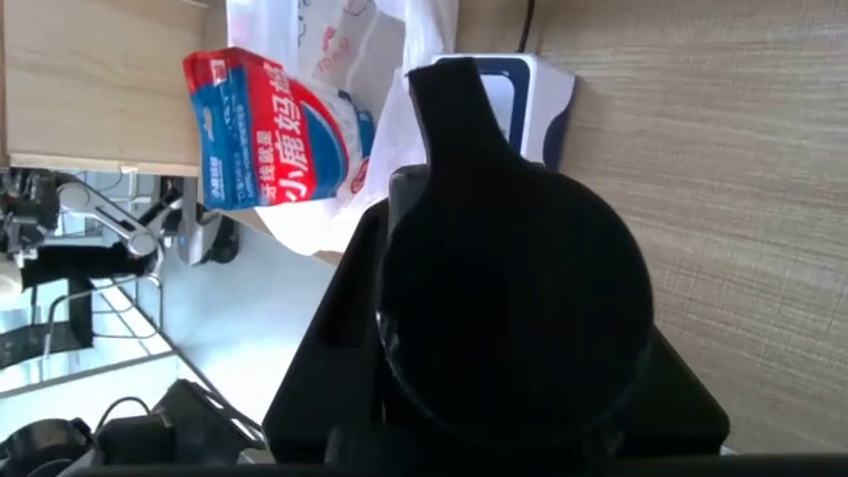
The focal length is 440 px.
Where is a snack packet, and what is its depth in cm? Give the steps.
Position in the image: (282, 143)
Opposite edges: (199, 133), (369, 111)
Apparent size = √((369 − 199)² + (133 − 111)²) = 171 px
Physical size ≈ 17.2 cm
Distance = focal length × physical size ÷ apparent size = 440 × 17.2 ÷ 171 = 44.3 cm
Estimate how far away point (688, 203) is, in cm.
28.3
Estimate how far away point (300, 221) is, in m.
0.447
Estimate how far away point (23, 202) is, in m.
1.508
